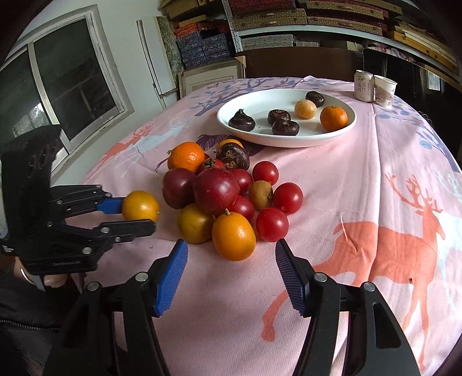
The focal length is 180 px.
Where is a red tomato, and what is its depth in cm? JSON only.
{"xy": [288, 196], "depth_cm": 15.6}
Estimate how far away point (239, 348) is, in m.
0.088
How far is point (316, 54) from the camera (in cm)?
79.6
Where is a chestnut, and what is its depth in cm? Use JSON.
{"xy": [281, 127], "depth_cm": 24.1}
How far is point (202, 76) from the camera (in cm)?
123.7
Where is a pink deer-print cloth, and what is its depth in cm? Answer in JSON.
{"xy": [379, 216], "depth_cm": 13.6}
